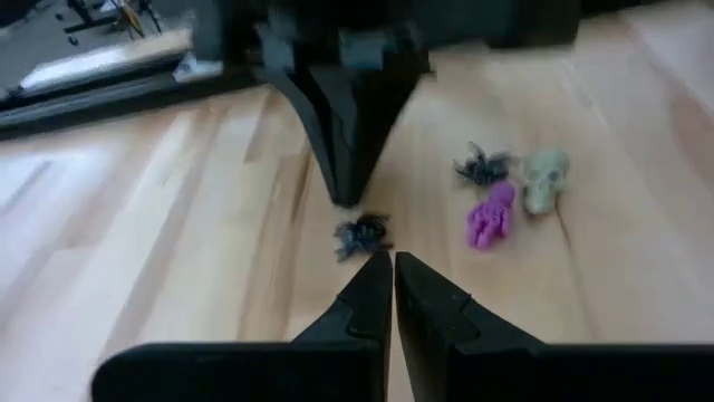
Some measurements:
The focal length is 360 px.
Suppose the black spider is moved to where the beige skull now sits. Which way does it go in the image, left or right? right
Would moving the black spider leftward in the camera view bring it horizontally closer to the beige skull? no
